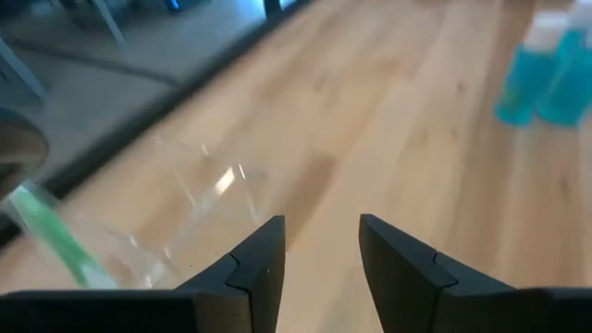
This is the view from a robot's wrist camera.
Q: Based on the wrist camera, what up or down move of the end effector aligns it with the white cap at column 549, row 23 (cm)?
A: 8.2 up
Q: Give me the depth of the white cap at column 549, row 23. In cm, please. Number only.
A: 21.9
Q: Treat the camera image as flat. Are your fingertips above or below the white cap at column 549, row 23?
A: below
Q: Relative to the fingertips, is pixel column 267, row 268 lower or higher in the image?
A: lower
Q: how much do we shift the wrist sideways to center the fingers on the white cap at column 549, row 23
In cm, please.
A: 17.6 right
